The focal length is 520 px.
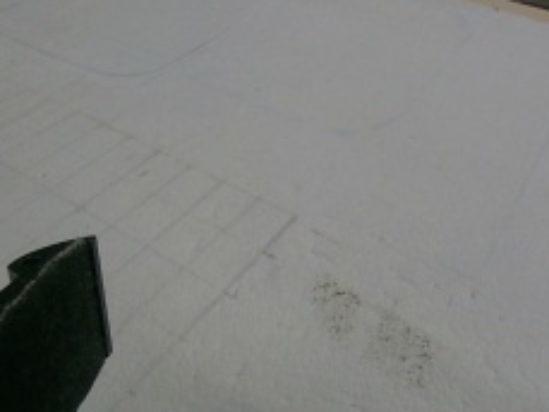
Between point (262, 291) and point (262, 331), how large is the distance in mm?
17

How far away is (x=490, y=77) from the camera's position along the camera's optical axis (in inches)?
11.85

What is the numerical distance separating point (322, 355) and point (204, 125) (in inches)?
5.55

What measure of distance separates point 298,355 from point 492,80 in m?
0.214

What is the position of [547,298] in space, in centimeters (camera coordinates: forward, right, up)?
(18.6, 10.1, -3.4)

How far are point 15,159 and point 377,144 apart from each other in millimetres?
170

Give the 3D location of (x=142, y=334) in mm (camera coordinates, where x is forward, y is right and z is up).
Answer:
(176, -44, -44)

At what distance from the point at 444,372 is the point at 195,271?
0.313 feet

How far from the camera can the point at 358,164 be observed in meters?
0.244

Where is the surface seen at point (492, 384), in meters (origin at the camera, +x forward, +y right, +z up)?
(0.161, 0.070, -0.057)

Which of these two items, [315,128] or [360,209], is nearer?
[360,209]

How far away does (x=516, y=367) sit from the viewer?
0.542 feet

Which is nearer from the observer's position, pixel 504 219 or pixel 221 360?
pixel 221 360

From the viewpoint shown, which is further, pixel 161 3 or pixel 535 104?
pixel 161 3

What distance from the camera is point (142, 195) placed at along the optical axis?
228mm

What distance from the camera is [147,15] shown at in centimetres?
36.0

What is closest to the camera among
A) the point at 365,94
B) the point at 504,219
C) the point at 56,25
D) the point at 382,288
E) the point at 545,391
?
the point at 545,391

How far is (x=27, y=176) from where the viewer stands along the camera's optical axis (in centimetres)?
23.7

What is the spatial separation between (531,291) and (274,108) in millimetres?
154

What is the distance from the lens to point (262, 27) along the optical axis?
348mm

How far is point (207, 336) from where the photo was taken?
0.175 m

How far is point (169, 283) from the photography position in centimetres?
19.2

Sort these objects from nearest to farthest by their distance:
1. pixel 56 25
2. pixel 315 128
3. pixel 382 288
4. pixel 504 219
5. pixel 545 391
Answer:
1. pixel 545 391
2. pixel 382 288
3. pixel 504 219
4. pixel 315 128
5. pixel 56 25
